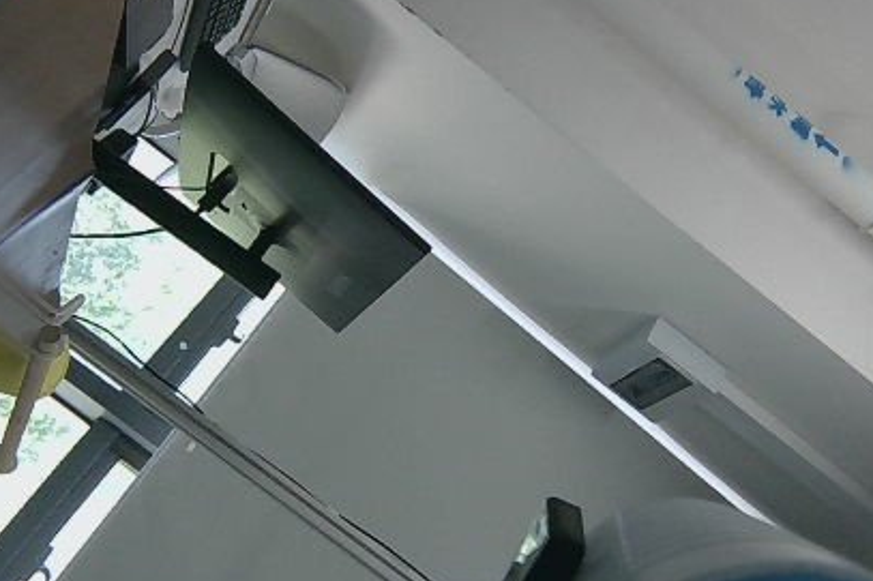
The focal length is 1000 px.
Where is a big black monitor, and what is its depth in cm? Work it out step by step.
Position in the image: (273, 213)
Edge pixels: (180, 135), (367, 306)
Span in pixels = sqrt((367 - 180)**2 + (306 - 135)**2) = 253 px
True span ~ 31.4 cm
Distance from the camera = focal length * true span / span in pixels = 1000 * 31.4 / 253 = 124.1 cm
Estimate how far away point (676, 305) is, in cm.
261.6
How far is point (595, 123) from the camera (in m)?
2.434
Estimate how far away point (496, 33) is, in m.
2.427
